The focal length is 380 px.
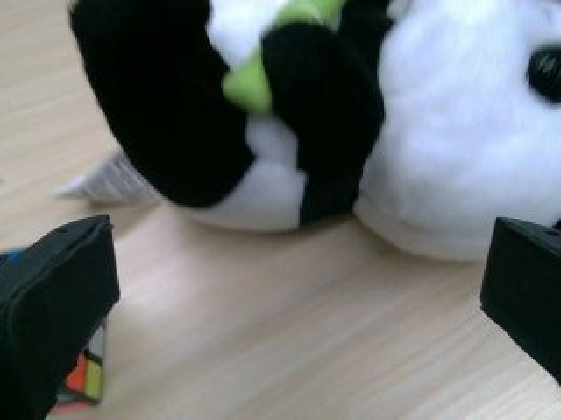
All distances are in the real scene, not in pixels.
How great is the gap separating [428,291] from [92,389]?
17.3 centimetres

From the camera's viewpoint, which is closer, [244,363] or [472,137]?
[472,137]

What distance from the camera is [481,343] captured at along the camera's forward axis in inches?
7.43

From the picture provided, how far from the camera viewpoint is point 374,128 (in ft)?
0.473

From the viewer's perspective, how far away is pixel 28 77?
29.9cm

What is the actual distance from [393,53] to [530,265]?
0.098 m

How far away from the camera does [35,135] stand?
0.265 meters

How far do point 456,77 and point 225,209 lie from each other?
4.06 inches

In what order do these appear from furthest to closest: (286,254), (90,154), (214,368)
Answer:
(90,154)
(286,254)
(214,368)

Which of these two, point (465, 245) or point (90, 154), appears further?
point (90, 154)

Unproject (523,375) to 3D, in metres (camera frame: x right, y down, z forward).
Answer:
(0.113, 0.077, 0.181)

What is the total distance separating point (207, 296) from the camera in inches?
7.96

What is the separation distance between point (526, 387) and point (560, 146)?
11.2 centimetres

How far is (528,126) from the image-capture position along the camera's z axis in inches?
5.47

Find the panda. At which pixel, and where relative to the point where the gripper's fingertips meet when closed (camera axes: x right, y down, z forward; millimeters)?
(419, 139), offset (45, -32, 28)

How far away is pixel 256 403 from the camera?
0.575ft

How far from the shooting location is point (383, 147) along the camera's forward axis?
148 mm

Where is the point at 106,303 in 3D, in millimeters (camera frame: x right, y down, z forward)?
(-37, 20, 79)
